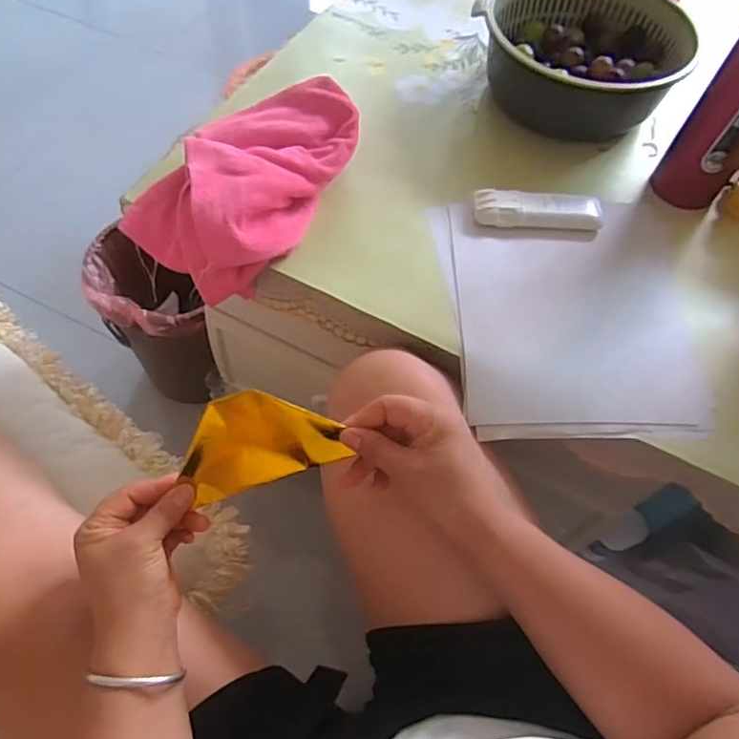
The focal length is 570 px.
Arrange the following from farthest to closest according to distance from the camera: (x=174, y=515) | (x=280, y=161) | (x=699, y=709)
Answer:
(x=280, y=161) > (x=174, y=515) > (x=699, y=709)

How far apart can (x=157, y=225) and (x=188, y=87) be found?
155.5cm

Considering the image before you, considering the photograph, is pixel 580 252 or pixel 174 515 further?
pixel 580 252

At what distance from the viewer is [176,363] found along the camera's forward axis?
93.2cm

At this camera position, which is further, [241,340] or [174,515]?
[241,340]

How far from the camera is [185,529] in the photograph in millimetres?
426

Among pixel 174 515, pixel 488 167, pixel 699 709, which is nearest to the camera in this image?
pixel 699 709

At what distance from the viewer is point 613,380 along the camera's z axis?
0.491m

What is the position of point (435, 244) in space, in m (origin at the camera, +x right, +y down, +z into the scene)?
(0.063, -0.118, 0.573)

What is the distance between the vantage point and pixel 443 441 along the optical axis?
39.1 cm

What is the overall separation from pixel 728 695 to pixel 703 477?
0.184 m

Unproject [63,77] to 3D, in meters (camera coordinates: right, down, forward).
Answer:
(-0.887, -0.829, 1.691)

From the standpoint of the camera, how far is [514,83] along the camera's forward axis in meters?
0.676

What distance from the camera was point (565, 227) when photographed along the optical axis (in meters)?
0.591

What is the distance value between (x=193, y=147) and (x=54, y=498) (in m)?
0.341

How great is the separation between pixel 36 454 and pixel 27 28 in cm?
176.0

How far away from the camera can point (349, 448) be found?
1.366 feet

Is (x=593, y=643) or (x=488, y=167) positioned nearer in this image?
(x=593, y=643)

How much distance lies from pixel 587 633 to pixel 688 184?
18.35 inches

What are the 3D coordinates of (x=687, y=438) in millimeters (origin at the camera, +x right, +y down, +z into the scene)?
(261, 60, 479)

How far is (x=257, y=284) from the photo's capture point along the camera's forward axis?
0.569m

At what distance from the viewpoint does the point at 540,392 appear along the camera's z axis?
1.598ft

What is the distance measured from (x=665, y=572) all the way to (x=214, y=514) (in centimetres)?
59.0
